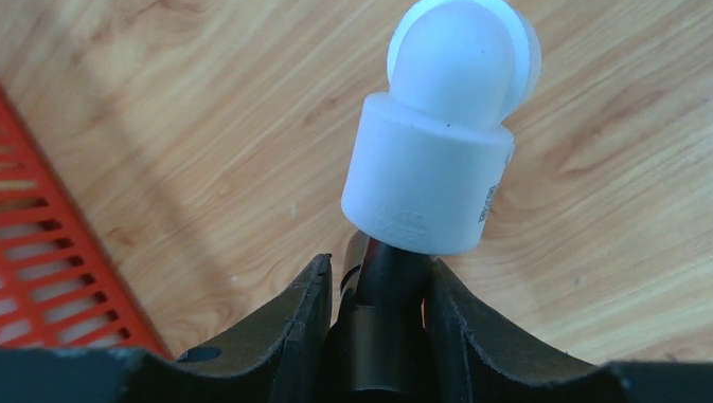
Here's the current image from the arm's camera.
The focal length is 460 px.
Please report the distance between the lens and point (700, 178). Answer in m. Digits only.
0.166

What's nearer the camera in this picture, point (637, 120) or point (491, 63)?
point (491, 63)

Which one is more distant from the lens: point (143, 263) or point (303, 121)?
point (143, 263)

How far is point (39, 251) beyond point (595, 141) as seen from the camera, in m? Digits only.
0.115

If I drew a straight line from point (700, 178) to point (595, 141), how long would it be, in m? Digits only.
0.040

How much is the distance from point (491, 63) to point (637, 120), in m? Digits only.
0.124

